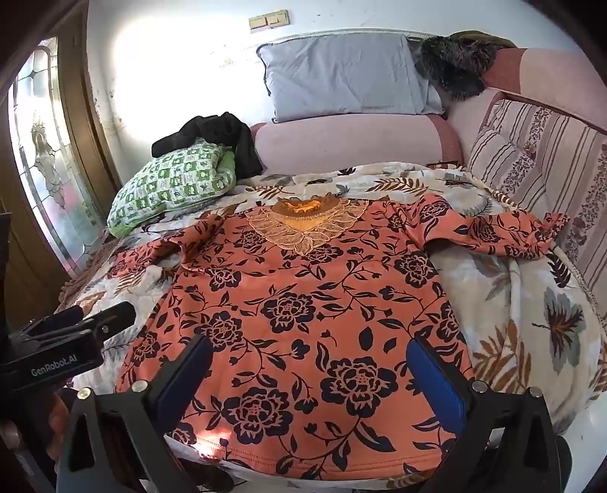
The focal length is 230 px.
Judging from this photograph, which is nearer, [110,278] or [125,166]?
[110,278]

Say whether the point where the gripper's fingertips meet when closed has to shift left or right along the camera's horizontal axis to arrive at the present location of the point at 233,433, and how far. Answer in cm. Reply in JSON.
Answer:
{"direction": "left", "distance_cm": 8.5}

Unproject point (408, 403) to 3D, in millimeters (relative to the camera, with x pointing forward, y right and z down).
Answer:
(199, 105, 143)

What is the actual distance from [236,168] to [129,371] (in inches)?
26.98

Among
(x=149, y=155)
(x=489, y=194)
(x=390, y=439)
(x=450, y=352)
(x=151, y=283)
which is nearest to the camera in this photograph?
(x=390, y=439)

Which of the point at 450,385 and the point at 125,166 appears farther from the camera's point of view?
the point at 125,166

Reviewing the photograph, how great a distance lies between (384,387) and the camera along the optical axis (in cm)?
21.8

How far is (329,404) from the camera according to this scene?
0.215 meters

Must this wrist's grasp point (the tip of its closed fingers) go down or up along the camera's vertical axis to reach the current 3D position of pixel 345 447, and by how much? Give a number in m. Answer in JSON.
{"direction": "down", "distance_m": 0.143}

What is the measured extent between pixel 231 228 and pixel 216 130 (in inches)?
17.53

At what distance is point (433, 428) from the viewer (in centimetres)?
17.2

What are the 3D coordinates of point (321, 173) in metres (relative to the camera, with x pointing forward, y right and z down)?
(0.706, 0.041, -0.300)

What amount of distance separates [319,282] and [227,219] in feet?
1.127

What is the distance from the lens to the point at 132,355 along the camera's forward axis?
28.0 centimetres

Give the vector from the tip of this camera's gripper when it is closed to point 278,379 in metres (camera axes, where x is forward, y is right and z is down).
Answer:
(0.115, -0.035, 0.090)

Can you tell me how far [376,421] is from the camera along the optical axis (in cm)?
19.3

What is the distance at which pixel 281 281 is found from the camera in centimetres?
37.0

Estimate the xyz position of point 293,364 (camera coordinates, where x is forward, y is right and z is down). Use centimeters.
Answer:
(25.6, -1.7, 11.3)

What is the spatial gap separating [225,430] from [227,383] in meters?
0.059

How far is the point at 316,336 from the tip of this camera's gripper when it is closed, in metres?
0.162

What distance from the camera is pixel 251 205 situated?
1.991ft

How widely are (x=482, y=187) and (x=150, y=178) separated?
1.045 meters

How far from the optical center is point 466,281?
304 mm

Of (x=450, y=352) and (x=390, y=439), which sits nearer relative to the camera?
(x=390, y=439)

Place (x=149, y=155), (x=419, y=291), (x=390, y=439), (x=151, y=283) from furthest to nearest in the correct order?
(x=149, y=155)
(x=151, y=283)
(x=419, y=291)
(x=390, y=439)

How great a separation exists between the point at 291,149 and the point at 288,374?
67.5 cm

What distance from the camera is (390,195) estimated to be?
549mm
